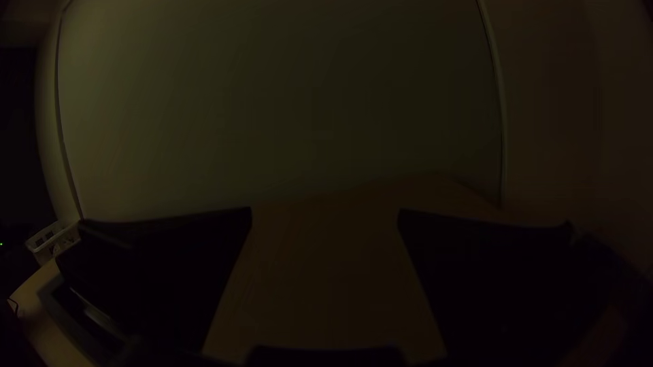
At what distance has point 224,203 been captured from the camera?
2.005ft

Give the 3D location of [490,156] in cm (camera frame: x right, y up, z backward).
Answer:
(50.1, -0.5, -58.4)

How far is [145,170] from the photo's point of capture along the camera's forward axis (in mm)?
597

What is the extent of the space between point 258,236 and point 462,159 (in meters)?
0.562

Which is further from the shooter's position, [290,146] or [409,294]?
[290,146]

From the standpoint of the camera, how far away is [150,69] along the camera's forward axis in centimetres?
53.5

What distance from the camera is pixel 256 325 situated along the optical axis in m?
0.196

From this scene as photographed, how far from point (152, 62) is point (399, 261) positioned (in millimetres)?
803

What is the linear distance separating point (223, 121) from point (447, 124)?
59.8 cm

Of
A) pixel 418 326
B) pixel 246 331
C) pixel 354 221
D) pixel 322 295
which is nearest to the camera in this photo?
pixel 418 326

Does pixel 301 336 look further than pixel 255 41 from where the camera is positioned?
No

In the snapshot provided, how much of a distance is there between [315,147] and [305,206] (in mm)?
154

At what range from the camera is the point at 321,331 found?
0.601 ft

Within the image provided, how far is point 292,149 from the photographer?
0.580m

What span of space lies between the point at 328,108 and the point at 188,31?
1.534 ft

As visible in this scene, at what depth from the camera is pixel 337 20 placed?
0.517m

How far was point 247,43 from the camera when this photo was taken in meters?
0.528

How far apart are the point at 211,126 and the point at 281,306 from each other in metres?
0.497

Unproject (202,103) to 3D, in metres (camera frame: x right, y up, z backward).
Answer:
(-0.331, 0.139, -0.558)

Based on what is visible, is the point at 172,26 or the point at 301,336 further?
the point at 172,26

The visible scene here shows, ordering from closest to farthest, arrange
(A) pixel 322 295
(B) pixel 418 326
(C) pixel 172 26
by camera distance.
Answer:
(B) pixel 418 326 → (A) pixel 322 295 → (C) pixel 172 26

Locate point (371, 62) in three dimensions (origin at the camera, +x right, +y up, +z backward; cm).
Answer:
(11.5, 22.9, -53.9)

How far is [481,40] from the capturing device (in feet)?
1.701
